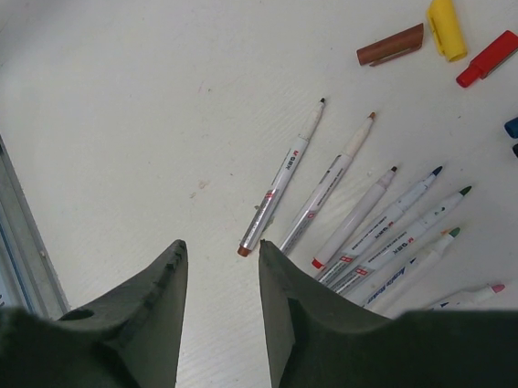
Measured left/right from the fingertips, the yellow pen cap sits 13.5 cm right.
